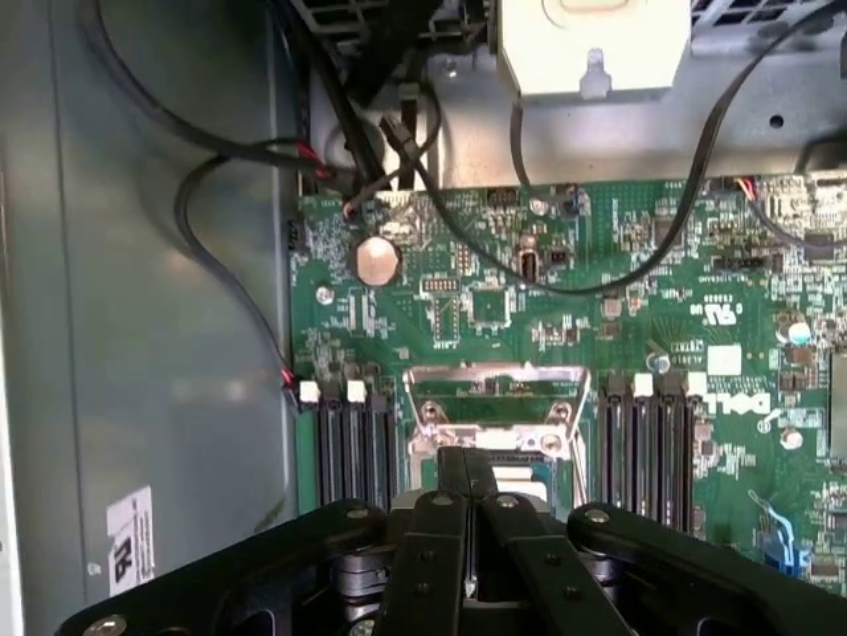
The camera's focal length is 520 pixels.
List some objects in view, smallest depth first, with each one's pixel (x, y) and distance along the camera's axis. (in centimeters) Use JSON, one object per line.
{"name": "black cable", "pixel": [220, 143], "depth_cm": 14.6}
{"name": "black cable", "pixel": [756, 207], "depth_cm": 19.4}
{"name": "green motherboard", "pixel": [702, 392], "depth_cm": 19.9}
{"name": "black memory slot", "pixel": [686, 443], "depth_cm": 21.3}
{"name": "black memory slot", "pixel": [672, 423], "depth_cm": 21.4}
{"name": "black memory slot", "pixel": [682, 471], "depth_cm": 21.4}
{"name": "black memory slot", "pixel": [641, 418], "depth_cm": 21.5}
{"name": "black memory slot", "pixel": [654, 440], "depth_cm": 21.6}
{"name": "black memory slot", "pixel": [617, 423], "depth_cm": 21.8}
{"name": "black memory slot", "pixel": [627, 460], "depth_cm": 21.9}
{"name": "black cable", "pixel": [290, 25], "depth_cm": 22.0}
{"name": "black memory slot", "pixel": [604, 455], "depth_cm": 22.0}
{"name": "black memory slot", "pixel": [384, 449], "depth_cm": 23.2}
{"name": "black memory slot", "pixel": [368, 452], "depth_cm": 23.3}
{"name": "black memory slot", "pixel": [328, 419], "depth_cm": 23.4}
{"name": "black memory slot", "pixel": [351, 482], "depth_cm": 23.5}
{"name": "black cable", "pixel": [428, 92], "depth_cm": 23.6}

